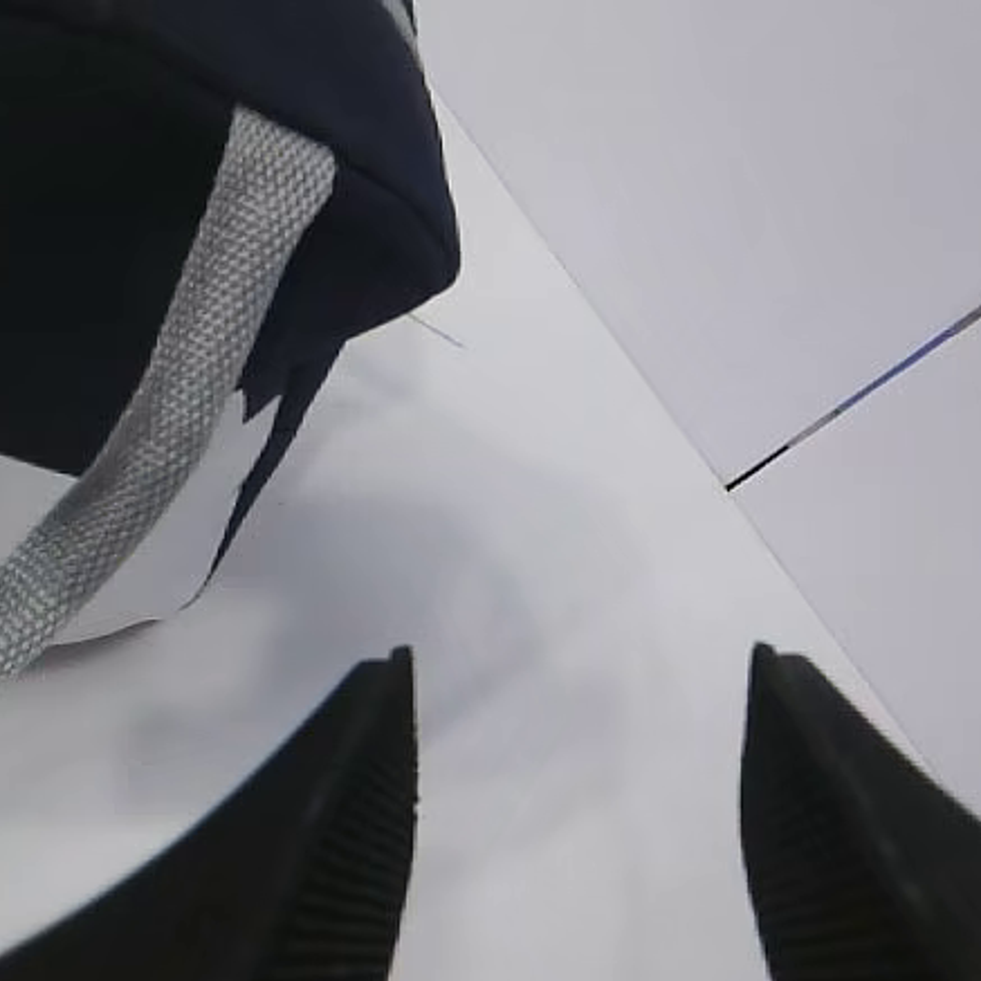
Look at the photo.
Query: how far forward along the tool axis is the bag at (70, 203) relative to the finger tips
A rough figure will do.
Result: Approximately 0.09 meters.
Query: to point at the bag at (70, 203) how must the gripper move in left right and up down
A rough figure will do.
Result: About 0.08 meters left and 0.04 meters up.
